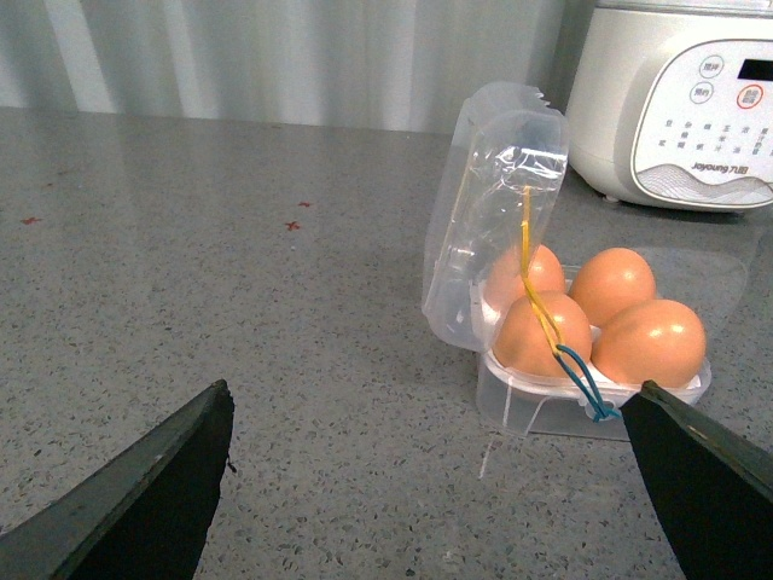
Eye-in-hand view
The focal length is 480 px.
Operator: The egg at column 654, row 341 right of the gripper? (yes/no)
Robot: yes
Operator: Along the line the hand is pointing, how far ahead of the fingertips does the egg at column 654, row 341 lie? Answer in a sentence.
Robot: The forward distance from the fingertips along the approach axis to the egg at column 654, row 341 is 0.087 m.
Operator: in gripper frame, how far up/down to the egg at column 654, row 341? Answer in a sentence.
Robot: The gripper's vertical error to the egg at column 654, row 341, expressed in its own frame, is 0.047 m down.
